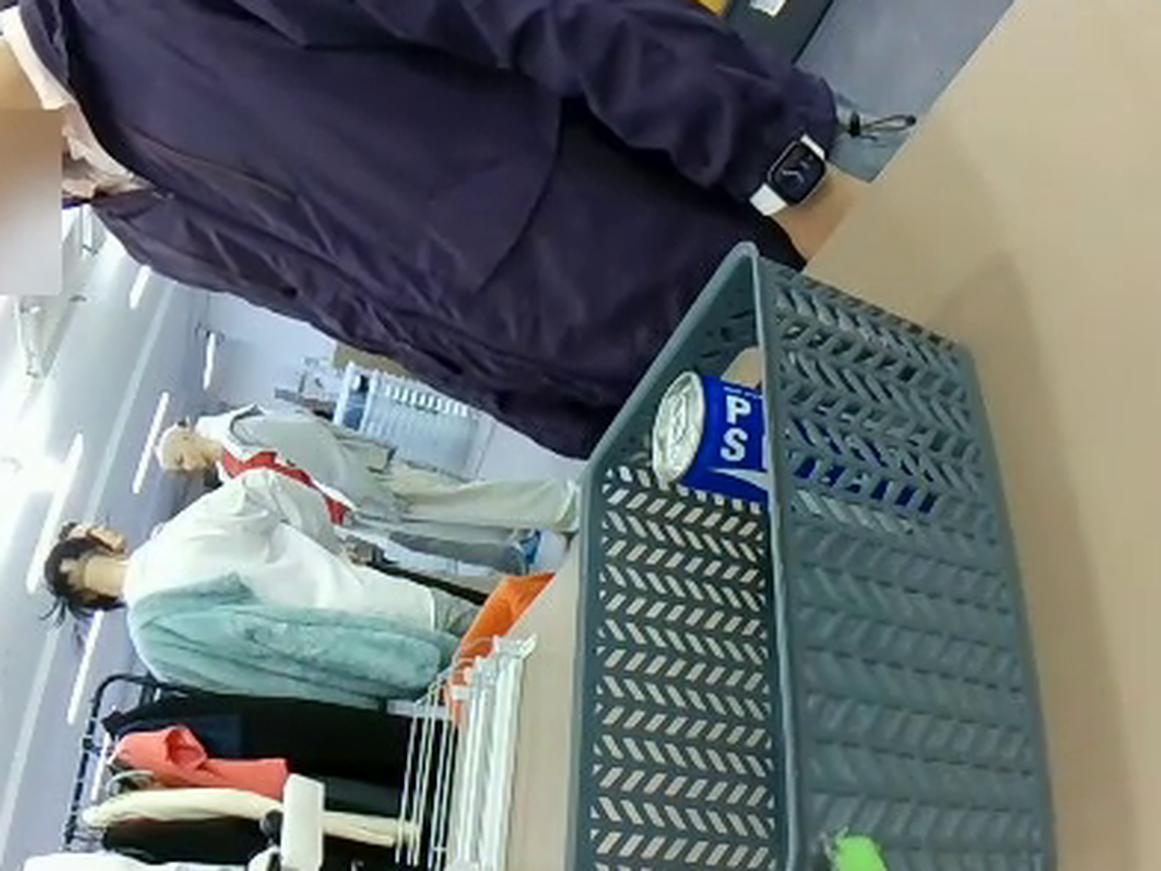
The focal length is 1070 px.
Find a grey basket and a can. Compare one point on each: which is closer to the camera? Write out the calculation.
Grey basket: pixel (807, 668), depth ~ 37.3 cm
Can: pixel (710, 420), depth ~ 52.9 cm
Compare the depths: 37.3 < 52.9
Closer: grey basket
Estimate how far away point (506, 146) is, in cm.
68.0
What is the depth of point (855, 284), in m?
0.639
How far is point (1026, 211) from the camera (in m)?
0.474
